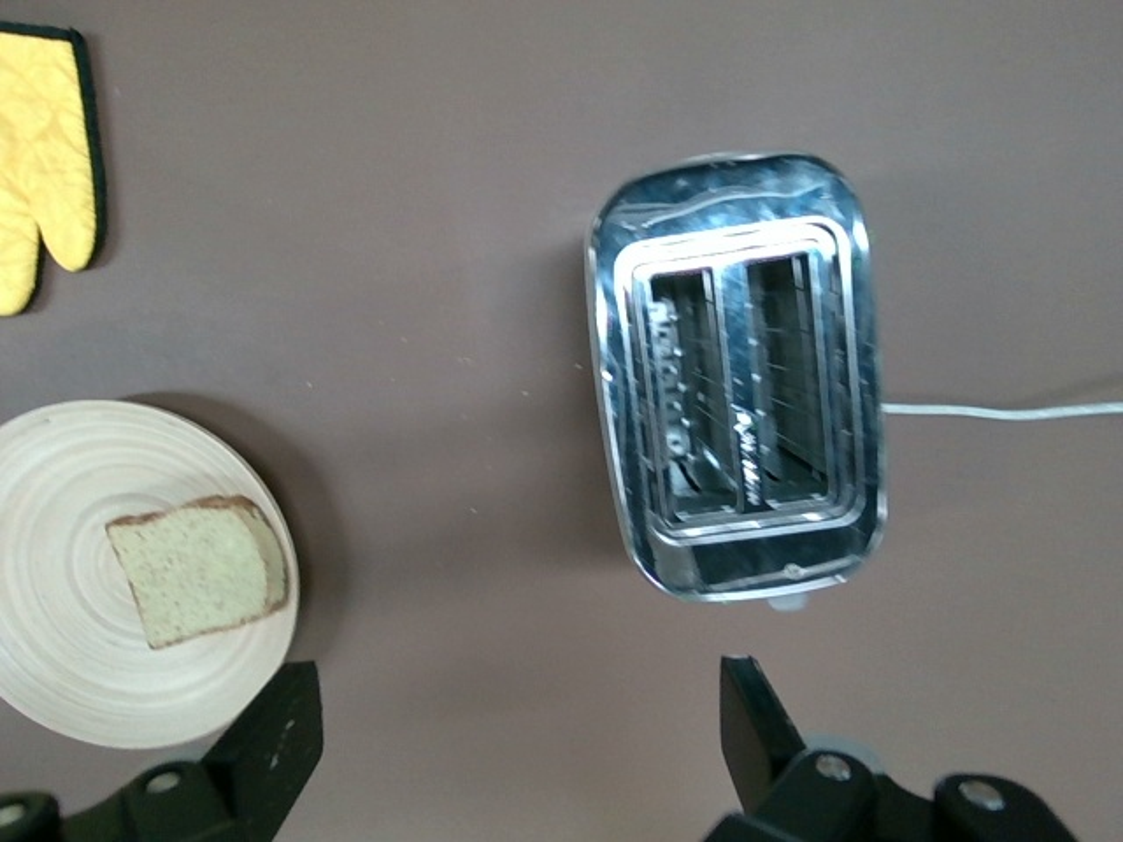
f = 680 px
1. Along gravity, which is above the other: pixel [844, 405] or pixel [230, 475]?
Pixel [844, 405].
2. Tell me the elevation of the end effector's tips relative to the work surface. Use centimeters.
40.3 cm.
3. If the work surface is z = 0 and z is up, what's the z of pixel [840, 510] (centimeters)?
17.7 cm.
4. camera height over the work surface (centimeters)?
55.5 cm.
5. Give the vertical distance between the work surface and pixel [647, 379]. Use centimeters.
17.5 cm.
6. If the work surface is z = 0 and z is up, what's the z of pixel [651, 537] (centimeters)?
17.6 cm.
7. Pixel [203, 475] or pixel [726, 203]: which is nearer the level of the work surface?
Pixel [203, 475].
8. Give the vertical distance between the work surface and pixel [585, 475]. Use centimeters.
0.0 cm.
